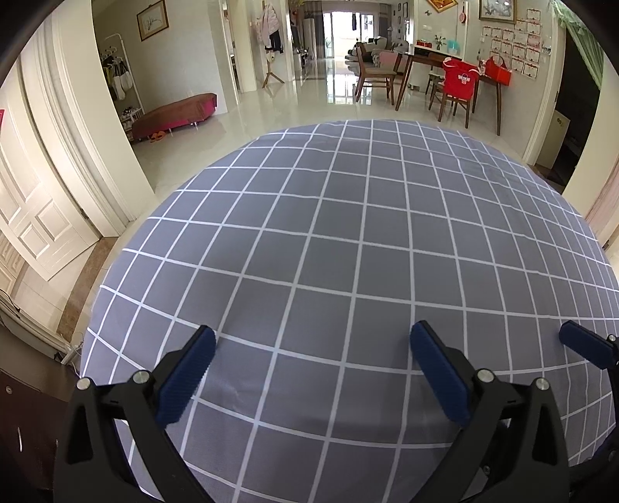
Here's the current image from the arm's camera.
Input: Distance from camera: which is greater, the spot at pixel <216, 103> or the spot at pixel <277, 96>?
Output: The spot at pixel <277, 96> lies farther out.
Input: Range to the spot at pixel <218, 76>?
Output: Somewhere near 6.4 feet.
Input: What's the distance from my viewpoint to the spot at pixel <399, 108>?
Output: 7.0 feet.
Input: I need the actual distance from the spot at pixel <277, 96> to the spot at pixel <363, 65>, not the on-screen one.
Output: Somewhere around 3.9 feet.
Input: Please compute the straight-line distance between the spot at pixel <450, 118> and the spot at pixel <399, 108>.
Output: Approximately 2.0 feet.
